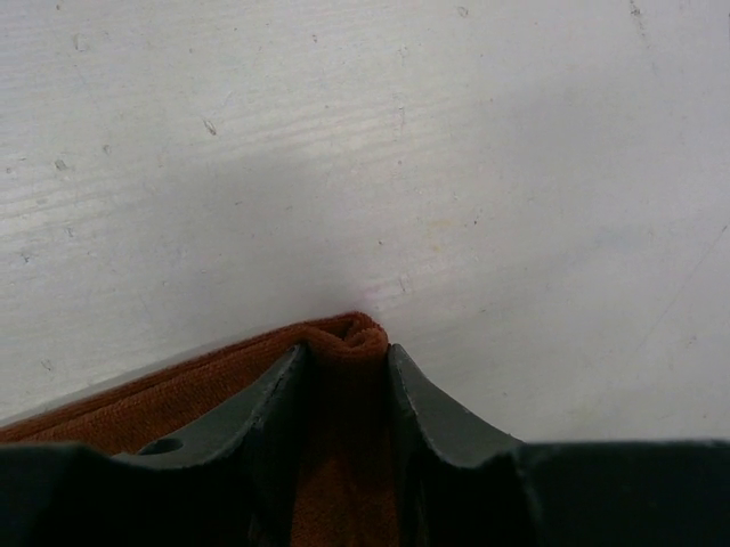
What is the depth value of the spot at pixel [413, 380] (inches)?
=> 4.3 in.
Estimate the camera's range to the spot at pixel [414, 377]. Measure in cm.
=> 10.9 cm.
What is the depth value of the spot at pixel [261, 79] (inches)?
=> 5.3 in.
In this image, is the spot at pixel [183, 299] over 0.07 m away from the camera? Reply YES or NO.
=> YES.
